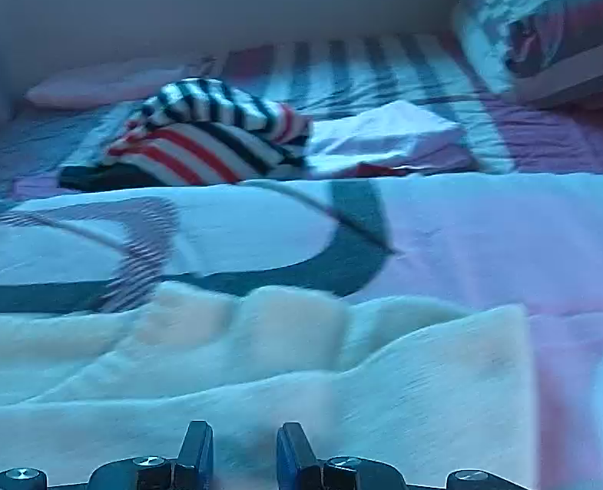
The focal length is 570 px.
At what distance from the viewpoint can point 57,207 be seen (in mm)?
329

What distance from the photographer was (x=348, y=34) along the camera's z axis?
1.649 metres

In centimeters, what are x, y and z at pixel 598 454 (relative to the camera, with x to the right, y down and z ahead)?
(9.1, 6.0, 14.8)

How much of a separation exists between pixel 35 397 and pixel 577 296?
0.212 meters

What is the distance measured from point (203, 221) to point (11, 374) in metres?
0.124

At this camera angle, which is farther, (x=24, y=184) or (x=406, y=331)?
(x=24, y=184)

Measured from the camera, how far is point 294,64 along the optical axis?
1.457 m

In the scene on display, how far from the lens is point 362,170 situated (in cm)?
81.6

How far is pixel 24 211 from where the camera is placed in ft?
1.079

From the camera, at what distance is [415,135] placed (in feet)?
2.910

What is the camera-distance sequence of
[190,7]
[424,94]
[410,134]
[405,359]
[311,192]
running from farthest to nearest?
[190,7] > [424,94] > [410,134] > [311,192] > [405,359]

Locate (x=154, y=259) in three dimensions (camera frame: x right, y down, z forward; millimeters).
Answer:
(-69, 7, 264)

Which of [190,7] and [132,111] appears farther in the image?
[190,7]

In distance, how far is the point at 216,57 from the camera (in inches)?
63.67

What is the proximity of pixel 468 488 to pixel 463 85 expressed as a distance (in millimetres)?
1214

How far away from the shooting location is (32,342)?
217mm

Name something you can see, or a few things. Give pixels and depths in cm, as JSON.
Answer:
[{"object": "sweater", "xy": [93, 375], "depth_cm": 19.7}]

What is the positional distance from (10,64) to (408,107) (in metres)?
1.411
